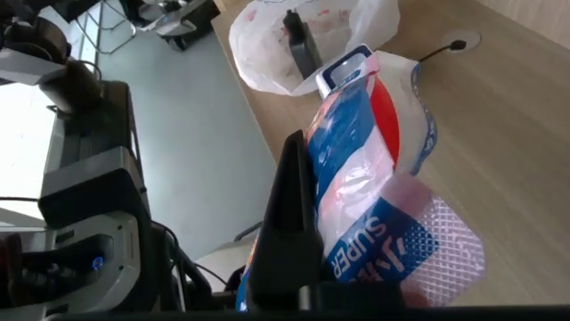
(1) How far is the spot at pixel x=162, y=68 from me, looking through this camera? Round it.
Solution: about 8 feet
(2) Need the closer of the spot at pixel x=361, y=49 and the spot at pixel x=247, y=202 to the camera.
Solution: the spot at pixel x=361, y=49
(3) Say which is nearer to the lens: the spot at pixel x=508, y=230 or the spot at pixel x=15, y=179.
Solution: the spot at pixel x=508, y=230
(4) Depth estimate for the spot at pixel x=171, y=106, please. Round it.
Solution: about 7 feet
